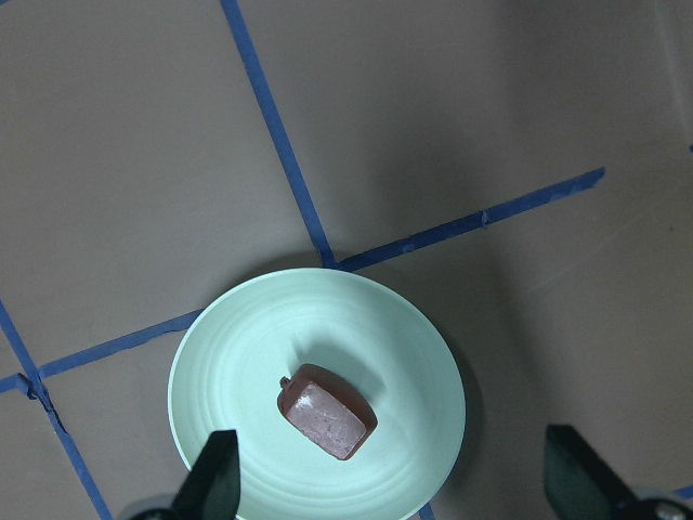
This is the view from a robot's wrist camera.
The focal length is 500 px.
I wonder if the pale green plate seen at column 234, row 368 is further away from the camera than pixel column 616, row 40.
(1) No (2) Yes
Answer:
(2) Yes
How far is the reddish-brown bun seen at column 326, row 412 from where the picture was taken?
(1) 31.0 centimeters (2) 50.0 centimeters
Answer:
(1) 31.0 centimeters
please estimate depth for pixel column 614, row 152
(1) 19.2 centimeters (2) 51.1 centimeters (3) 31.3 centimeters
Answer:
(3) 31.3 centimeters
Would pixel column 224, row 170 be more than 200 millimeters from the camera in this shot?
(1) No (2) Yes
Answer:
(2) Yes
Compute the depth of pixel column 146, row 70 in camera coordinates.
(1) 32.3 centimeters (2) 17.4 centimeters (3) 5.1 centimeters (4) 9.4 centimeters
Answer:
(1) 32.3 centimeters
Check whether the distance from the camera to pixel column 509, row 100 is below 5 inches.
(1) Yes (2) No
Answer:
(2) No
